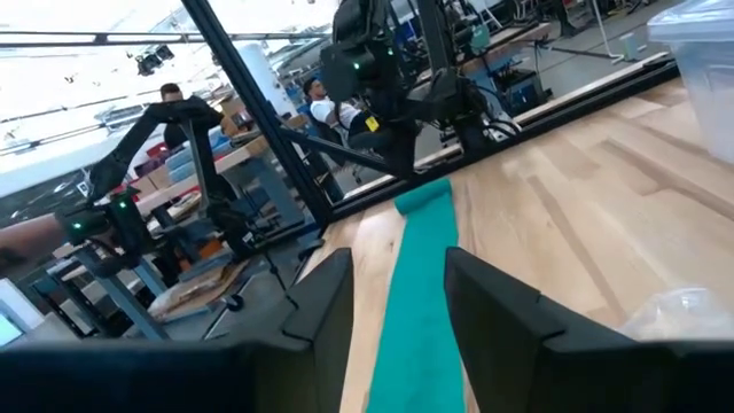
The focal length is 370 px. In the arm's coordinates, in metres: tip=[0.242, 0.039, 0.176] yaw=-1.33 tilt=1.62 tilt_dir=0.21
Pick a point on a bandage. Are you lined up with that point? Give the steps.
Bandage: at (419, 286)
Spot straight below the gripper: below the picture
Error right in the picture ≈ -0.034 m
Error up in the picture ≈ 0.300 m
Picture right, in the arm's axes = (cos(yaw), sin(yaw)) = (cos(-1.33), sin(-1.33)) = (0.238, -0.971)
Picture up, in the arm's axes = (-sin(yaw), cos(yaw)) = (0.971, 0.238)
Move = error right × picture right + error up × picture up = -0.034 × (0.238, -0.971) + 0.300 × (0.971, 0.238) = (0.283, 0.104) m
New position = tip + move = (0.242, 0.039) + (0.283, 0.104) = (0.525, 0.143) m
Length of the move = √(0.283² + 0.104²) = 0.302 m
Lined up (within 0.02 m)? 0.302 ≥ 0.02, so no
